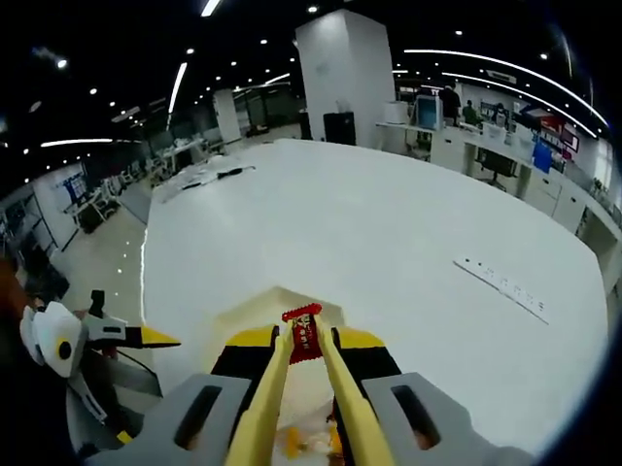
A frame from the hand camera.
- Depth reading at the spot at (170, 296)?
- I'd estimate 37.1 centimeters.
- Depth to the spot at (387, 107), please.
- 202.0 centimeters or so.
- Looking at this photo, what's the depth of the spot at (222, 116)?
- It's about 477.2 centimeters away.
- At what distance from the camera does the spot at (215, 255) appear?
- About 46.9 centimeters from the camera.
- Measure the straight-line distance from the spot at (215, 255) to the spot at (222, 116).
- Estimated: 597.3 centimeters.
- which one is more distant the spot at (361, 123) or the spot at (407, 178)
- The spot at (361, 123) is the more distant one.
